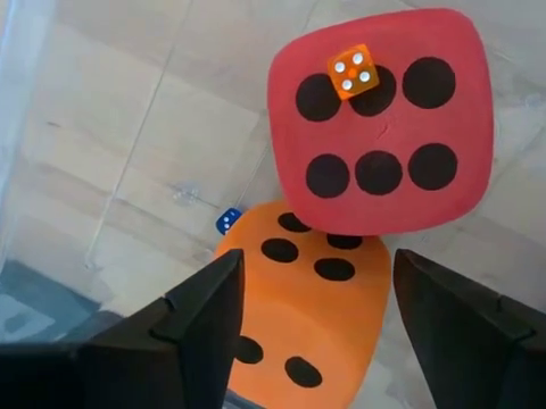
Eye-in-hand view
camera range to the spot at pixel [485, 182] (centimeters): 13.2
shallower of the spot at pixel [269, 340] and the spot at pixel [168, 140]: spot at pixel [269, 340]
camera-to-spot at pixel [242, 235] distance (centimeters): 17.3
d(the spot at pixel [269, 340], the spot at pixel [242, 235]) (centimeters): 4.9
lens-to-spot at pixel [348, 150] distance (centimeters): 13.5
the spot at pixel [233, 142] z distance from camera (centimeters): 23.2
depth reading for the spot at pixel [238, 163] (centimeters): 23.5
